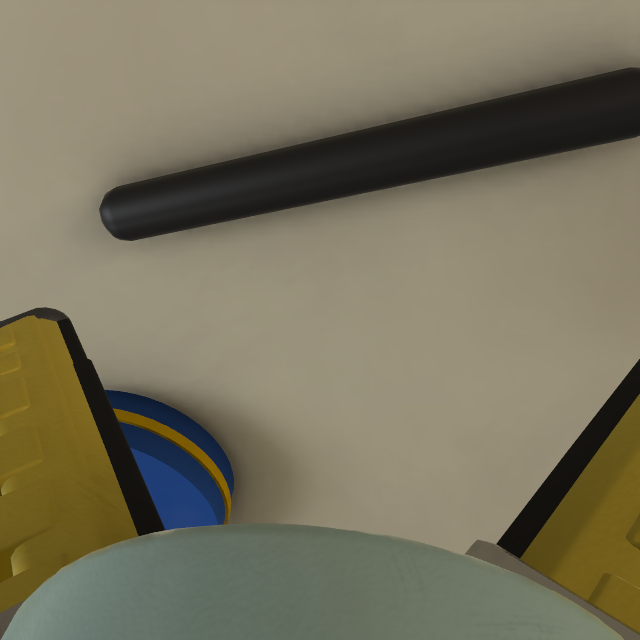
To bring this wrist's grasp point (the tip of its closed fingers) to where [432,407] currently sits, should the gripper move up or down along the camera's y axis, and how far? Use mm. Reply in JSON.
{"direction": "down", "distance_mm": 28}

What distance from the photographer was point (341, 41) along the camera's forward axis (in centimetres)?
16.6

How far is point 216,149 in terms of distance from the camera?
189mm

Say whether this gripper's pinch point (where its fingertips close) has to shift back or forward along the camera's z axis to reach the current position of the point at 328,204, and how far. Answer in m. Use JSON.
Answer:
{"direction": "forward", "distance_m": 0.077}

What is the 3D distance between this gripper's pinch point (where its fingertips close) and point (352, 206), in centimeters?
8.9

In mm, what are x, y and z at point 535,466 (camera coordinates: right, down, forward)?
(93, 63, 253)

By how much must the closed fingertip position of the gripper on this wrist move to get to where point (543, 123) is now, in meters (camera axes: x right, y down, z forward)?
(0.051, -0.060, 0.038)

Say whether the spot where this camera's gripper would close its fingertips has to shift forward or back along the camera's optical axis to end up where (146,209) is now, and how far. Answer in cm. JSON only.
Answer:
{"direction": "forward", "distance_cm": 6.6}

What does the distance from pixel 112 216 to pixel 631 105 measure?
0.498ft

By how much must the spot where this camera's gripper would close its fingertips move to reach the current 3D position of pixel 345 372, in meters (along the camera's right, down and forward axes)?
(0.002, 0.013, 0.118)

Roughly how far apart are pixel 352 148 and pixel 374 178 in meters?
0.011

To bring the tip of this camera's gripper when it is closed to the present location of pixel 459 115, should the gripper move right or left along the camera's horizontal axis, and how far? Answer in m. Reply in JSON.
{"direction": "right", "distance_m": 0.030}

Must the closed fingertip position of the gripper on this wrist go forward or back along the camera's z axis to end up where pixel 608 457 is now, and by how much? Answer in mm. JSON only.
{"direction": "back", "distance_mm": 47}

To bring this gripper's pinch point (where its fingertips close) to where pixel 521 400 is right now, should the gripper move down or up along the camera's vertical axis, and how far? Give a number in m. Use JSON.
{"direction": "down", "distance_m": 0.024}

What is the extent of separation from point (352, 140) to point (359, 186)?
0.013 meters

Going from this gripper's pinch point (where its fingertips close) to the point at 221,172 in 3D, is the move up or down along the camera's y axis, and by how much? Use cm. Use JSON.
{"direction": "up", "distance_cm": 5.2}

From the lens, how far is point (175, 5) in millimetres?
166

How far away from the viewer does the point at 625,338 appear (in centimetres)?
21.1

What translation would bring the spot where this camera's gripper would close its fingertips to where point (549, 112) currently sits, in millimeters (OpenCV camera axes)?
(52, -62, 37)

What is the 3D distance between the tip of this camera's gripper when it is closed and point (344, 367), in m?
0.117
